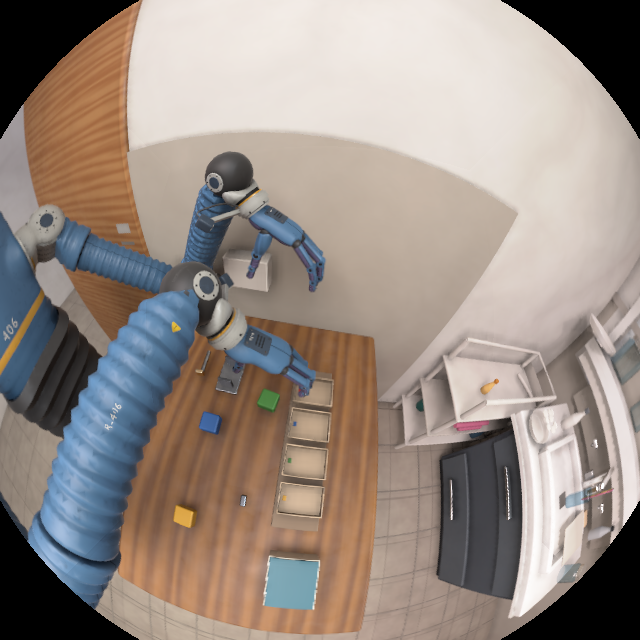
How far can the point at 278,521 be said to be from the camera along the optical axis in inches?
12.68

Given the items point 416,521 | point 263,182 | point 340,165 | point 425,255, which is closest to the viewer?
point 340,165

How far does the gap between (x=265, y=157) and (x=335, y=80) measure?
24.5 cm

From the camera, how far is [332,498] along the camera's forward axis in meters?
0.377

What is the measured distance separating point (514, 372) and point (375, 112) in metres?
1.338

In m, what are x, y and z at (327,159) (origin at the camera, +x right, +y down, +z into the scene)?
(0.017, -0.359, 0.405)

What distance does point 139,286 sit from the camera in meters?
0.506

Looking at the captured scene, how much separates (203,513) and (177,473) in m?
0.109

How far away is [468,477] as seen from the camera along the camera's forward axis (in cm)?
78.7

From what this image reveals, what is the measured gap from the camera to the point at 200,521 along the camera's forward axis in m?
0.284

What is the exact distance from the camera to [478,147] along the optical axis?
0.314m

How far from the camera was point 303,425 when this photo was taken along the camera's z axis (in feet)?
1.577

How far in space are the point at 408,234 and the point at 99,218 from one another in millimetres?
1092

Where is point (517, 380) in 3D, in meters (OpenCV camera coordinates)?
(1.083, 0.332, 0.840)

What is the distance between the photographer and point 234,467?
391 mm

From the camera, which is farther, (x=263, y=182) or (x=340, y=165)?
(x=263, y=182)

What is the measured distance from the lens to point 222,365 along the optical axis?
0.554 meters

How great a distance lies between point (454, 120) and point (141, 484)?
1102mm

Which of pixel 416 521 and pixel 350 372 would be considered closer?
pixel 350 372

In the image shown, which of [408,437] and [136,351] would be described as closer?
[136,351]

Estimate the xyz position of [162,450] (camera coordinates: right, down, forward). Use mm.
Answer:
(-375, 311, 368)

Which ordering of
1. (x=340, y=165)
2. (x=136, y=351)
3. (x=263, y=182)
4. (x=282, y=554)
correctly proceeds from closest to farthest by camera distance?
(x=136, y=351) → (x=282, y=554) → (x=340, y=165) → (x=263, y=182)

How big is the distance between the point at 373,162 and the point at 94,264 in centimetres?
75.9
